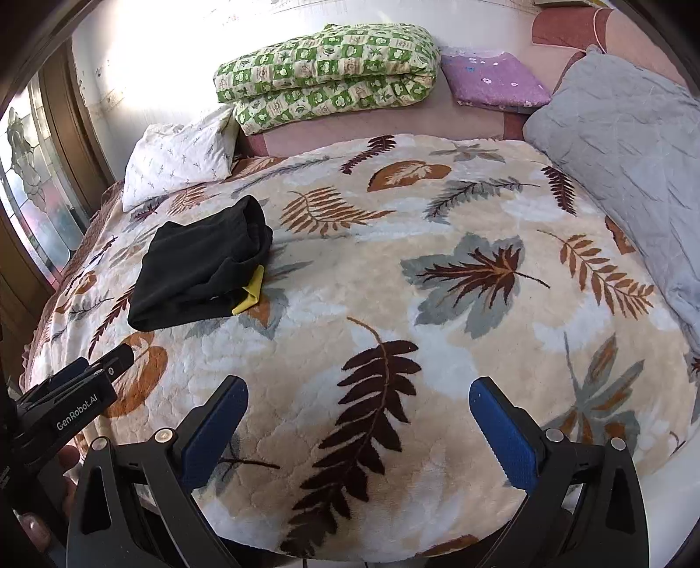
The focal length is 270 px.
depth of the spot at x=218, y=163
0.523 metres.
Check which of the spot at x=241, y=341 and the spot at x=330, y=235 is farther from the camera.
The spot at x=330, y=235.
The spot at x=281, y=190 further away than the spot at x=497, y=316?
Yep.
